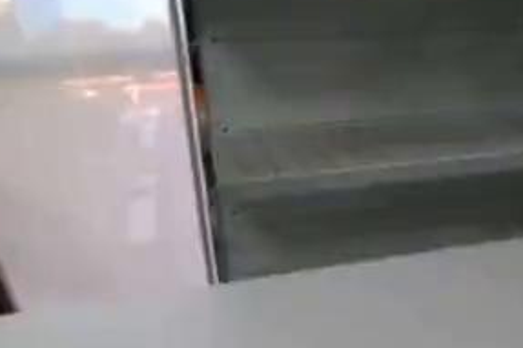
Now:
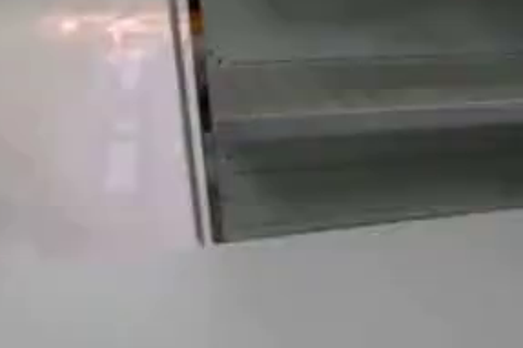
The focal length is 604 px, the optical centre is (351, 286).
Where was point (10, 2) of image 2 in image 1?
[44, 86]
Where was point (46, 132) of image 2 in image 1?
[75, 194]
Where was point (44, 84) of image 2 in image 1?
[73, 153]
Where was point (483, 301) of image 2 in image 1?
[401, 321]
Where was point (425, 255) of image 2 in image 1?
[366, 290]
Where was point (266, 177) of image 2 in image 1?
[269, 227]
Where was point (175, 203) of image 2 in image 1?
[189, 252]
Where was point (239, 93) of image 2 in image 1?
[241, 158]
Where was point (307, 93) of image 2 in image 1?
[299, 155]
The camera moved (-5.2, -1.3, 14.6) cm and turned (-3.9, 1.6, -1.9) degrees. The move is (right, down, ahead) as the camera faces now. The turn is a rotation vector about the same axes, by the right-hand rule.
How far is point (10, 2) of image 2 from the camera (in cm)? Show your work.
Match in image 1: (44, 86)
Lens distortion: too large to triangulate
Estimated depth ~ 127.6 cm
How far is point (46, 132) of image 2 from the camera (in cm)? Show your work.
Match in image 1: (75, 194)
Lens distortion: small
Without the rotation = (75, 194) rotated by (3.9, -1.6, 1.9) degrees = (54, 140)
Shift in x = 54 - 46 = 8 px, too small to triangulate
Estimated depth ~ 141.3 cm
